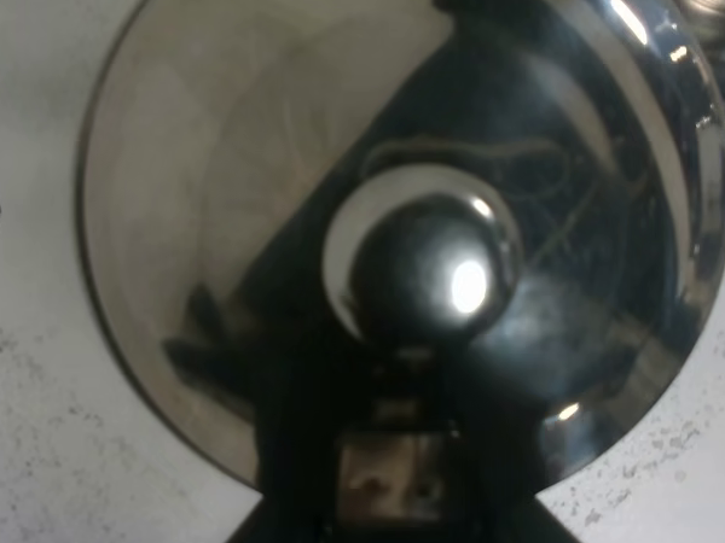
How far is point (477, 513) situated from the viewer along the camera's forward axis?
0.303ft

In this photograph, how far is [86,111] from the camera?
0.174m

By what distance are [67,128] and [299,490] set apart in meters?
0.117

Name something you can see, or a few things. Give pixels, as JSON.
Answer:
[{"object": "domed lid", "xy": [225, 193]}]

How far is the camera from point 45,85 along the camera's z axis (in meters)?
0.174

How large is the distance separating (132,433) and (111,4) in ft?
0.339

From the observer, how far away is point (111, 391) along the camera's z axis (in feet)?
0.606

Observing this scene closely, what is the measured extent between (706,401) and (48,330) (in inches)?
6.55

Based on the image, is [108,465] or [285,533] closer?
[285,533]

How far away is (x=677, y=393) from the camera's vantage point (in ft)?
0.617

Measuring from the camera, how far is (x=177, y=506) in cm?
18.9

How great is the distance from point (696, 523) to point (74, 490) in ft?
0.529

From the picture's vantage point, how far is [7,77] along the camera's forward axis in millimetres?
174

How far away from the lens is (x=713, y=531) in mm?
193

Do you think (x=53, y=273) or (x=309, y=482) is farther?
(x=53, y=273)

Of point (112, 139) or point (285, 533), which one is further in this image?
point (112, 139)

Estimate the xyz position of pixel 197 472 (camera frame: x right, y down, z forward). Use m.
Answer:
(-0.042, 0.051, 0.188)

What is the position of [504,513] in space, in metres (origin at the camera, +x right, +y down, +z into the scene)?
(0.018, 0.030, 0.092)
